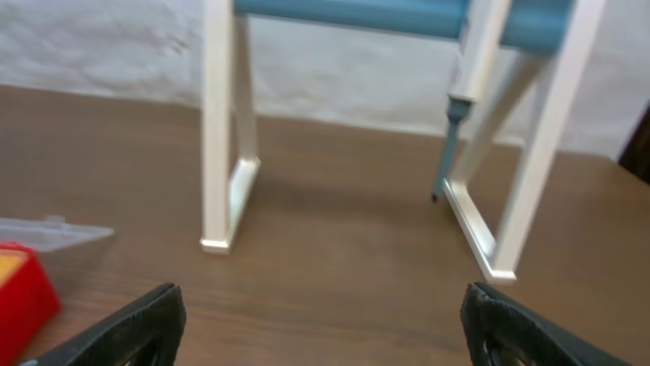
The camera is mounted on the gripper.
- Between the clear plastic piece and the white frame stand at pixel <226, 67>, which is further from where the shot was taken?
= clear plastic piece
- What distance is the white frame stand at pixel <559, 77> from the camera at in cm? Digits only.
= 27
